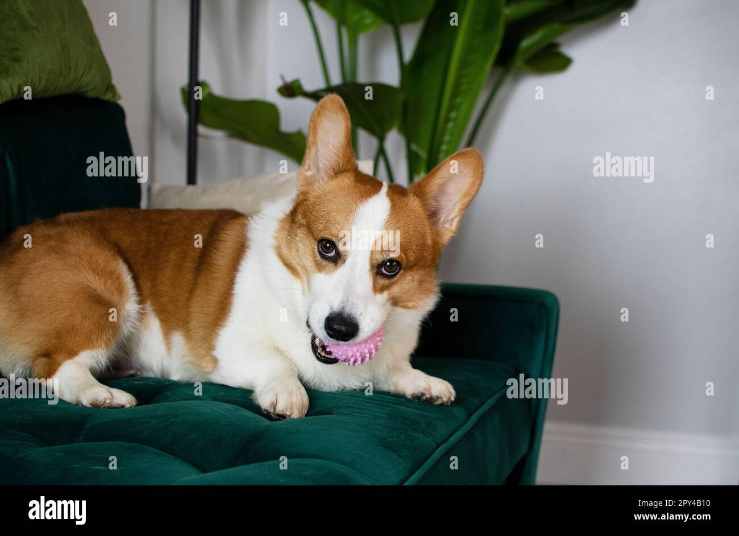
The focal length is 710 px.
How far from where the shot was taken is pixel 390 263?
1559 mm

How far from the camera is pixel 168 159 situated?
3.01m

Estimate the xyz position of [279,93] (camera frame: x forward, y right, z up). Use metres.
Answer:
(2.66, -0.34, 0.66)

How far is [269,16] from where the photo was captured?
3477 mm

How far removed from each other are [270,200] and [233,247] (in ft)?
1.32

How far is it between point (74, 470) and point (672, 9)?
9.23 feet

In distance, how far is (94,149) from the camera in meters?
2.02

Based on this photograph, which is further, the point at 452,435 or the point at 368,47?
the point at 368,47

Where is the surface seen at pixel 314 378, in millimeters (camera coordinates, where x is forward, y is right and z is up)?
(1631, -126, -254)

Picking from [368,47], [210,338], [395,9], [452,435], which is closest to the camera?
[452,435]

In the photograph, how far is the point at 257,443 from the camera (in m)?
1.16

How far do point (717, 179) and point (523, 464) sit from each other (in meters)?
1.53

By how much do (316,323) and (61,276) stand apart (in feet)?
1.93

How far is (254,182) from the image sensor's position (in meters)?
2.26

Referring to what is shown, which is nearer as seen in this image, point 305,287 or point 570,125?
point 305,287

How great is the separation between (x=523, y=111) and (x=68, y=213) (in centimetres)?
201

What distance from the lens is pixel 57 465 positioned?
101 cm

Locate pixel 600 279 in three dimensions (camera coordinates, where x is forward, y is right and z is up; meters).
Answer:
(3.05, 0.99, -0.05)

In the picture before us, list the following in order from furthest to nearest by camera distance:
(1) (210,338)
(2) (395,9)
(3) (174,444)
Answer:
1. (2) (395,9)
2. (1) (210,338)
3. (3) (174,444)

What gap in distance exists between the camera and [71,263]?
1587 millimetres

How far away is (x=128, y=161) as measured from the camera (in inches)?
85.7

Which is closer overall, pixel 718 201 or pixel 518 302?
pixel 518 302

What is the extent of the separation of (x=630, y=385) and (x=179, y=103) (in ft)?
7.49
